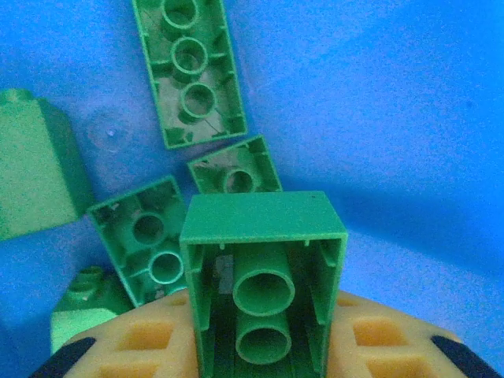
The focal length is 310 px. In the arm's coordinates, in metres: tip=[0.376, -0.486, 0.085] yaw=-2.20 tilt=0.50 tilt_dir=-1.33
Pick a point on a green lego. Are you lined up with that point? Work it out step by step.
Green lego: at (264, 268)
Spot straight below the gripper: (260, 305)
Offset right in the image ≈ -0.008 m
Offset up in the image ≈ 0.019 m
Image right, in the arm's axes = (cos(yaw), sin(yaw)) = (cos(-2.20), sin(-2.20)) = (-0.589, -0.808)
Image up, in the arm's axes = (-sin(yaw), cos(yaw)) = (0.808, -0.589)
Move = offset right × image right + offset up × image up = -0.008 × (-0.589, -0.808) + 0.019 × (0.808, -0.589) = (0.020, -0.005) m
Goal = tip + move = (0.376, -0.486) + (0.020, -0.005) = (0.396, -0.491) m
Length of the move = √(0.020² + (-0.005)²) = 0.021 m
Lined up (within 0.02 m)? 0.021 ≥ 0.02, so no
